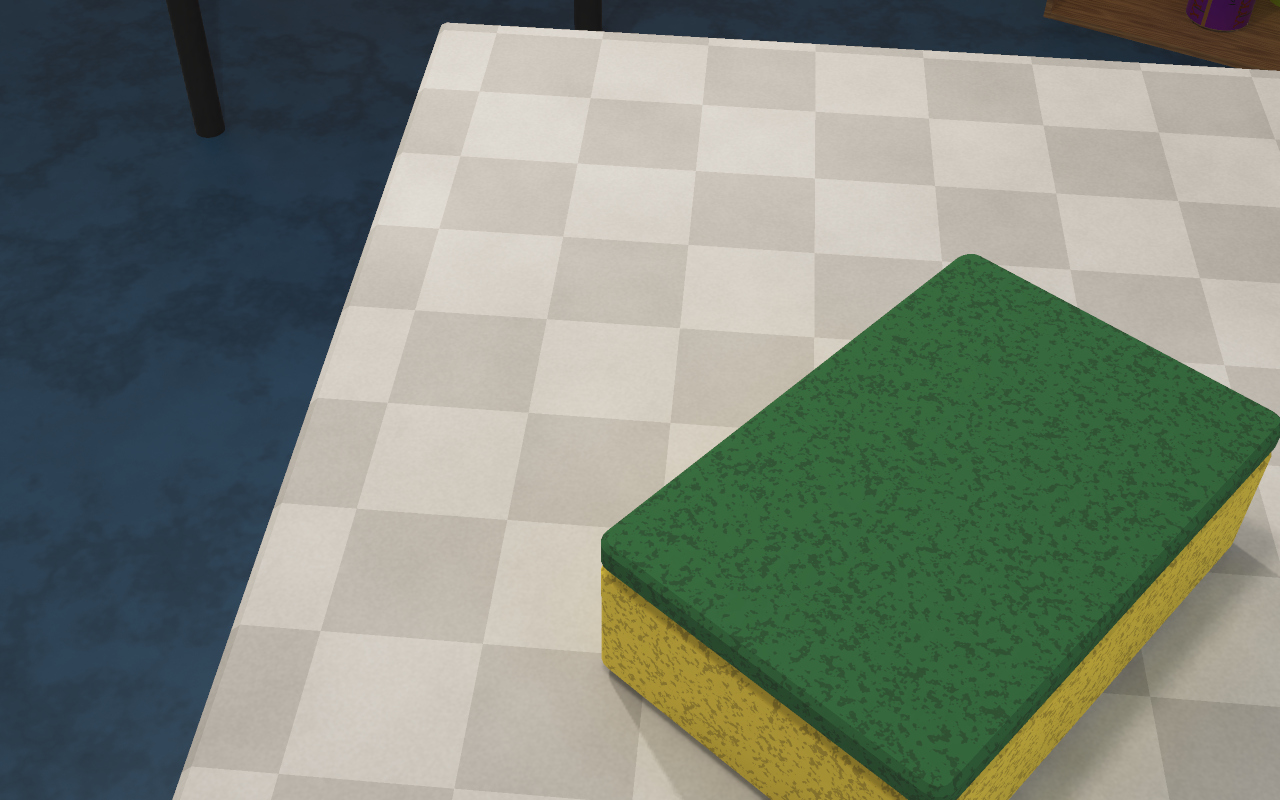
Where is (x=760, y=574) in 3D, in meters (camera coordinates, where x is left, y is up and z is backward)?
(-0.018, -0.027, -0.230)

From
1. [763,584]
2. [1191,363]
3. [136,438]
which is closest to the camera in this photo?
[763,584]

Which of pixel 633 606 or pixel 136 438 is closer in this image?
pixel 633 606

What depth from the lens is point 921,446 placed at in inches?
9.85

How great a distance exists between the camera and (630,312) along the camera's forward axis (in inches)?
12.73

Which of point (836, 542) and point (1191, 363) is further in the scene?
point (1191, 363)

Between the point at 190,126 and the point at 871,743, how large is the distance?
54.10 inches

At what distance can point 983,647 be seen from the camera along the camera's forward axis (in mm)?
221

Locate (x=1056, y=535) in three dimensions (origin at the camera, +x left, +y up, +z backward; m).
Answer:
(-0.066, -0.021, -0.237)

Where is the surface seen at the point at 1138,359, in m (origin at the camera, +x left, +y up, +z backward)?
(-0.088, 0.007, -0.266)

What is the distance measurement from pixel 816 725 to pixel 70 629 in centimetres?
92.1

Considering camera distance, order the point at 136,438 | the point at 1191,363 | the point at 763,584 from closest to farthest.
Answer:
the point at 763,584 → the point at 1191,363 → the point at 136,438

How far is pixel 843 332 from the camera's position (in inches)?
12.59

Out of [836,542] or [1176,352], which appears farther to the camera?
[1176,352]

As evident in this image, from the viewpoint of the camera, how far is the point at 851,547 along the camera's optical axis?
0.234 meters

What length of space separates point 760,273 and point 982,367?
8.0 cm

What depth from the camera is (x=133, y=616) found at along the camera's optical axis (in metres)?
1.039

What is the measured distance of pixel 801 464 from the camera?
0.247 meters

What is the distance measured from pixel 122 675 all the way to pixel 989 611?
887mm

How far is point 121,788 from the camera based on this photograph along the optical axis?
0.943m

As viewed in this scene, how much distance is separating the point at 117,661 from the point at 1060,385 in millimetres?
881

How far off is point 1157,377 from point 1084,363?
1.3 centimetres

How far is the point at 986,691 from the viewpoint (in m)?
0.215
